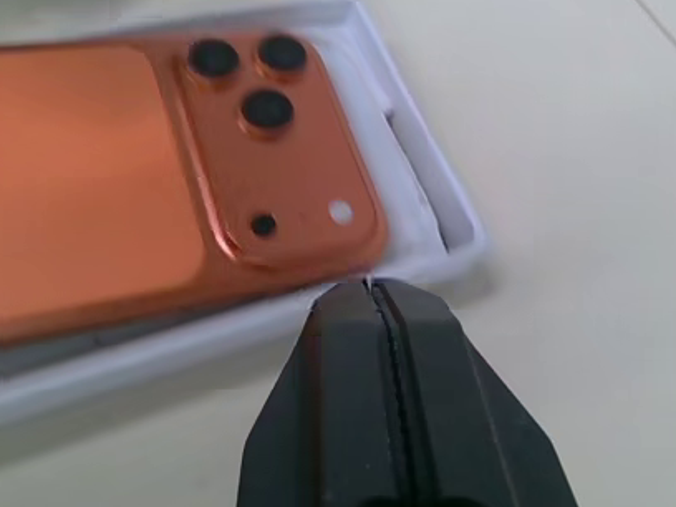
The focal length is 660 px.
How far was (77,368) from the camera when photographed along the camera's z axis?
150 millimetres

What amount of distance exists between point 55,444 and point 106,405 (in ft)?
0.046

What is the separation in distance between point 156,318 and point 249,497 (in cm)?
9.8

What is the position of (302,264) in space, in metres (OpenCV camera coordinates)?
(-0.009, 0.003, 0.165)

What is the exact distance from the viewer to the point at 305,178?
0.174 meters

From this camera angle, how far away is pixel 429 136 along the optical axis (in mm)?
210

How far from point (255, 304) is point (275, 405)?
0.323 feet

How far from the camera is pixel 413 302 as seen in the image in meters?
0.081

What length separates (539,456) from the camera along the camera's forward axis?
65mm

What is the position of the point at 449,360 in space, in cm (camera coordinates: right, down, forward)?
(1.2, 1.2, 7.1)

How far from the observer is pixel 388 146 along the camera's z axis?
0.208 m

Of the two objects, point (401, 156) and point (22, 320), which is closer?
point (22, 320)

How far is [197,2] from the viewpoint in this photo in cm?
22.4

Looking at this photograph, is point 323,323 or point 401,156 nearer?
point 323,323

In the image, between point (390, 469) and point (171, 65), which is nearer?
point (390, 469)

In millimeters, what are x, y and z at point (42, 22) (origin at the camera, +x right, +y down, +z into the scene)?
(-95, -75, 206)

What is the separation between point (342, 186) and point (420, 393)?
115 millimetres

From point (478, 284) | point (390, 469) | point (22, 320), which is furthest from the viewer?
point (478, 284)

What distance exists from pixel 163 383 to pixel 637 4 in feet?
0.807

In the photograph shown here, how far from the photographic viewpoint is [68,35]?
0.676 feet

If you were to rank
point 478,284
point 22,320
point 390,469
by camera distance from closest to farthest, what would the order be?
point 390,469 < point 22,320 < point 478,284

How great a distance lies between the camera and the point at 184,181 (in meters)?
0.165

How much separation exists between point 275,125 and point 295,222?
0.029 m
